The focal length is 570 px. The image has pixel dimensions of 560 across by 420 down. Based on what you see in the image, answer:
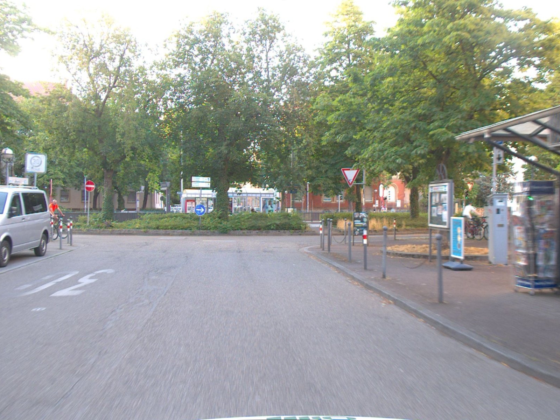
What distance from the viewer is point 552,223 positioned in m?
9.19

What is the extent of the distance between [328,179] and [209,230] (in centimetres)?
774

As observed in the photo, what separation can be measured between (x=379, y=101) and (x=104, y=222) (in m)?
20.4

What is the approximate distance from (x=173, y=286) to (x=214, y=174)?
75.9 ft

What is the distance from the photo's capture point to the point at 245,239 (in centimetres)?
2481

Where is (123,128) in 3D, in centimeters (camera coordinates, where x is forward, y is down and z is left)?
(2928, -404, 811)

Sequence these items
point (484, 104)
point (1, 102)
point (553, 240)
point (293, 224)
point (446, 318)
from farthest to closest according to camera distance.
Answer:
point (293, 224), point (1, 102), point (484, 104), point (553, 240), point (446, 318)

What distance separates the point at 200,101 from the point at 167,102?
250cm

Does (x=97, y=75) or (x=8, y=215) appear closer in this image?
(x=8, y=215)

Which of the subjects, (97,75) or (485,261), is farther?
(97,75)

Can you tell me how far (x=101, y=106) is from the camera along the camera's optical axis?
32.2 m

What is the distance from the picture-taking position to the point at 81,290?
1014 centimetres

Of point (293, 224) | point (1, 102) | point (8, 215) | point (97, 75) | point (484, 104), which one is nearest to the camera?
point (8, 215)

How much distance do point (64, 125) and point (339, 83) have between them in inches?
630

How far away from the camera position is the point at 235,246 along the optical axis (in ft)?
68.1

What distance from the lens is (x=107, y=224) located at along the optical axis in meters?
31.6

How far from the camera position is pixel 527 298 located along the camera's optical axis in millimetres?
8552

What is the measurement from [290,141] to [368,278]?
22.9m

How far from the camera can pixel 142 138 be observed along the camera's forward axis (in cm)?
3026

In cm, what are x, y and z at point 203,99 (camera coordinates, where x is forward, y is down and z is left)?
(3123, -582, 425)

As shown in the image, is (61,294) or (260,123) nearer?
(61,294)

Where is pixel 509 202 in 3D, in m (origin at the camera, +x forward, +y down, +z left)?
(13.80, -0.18, -5.62)

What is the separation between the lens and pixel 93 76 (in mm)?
29160
